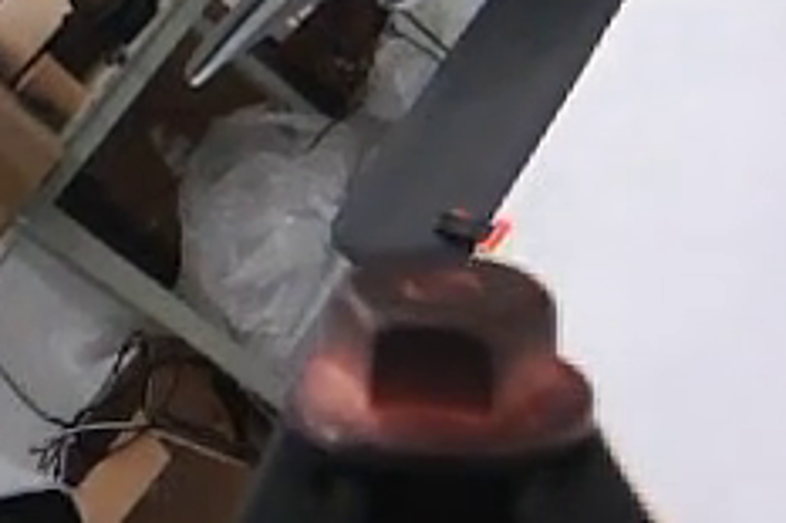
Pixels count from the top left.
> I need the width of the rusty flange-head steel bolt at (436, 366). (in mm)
The rusty flange-head steel bolt at (436, 366): about 17 mm.
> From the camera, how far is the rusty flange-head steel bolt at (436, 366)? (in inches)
I'd estimate 4.0 in.
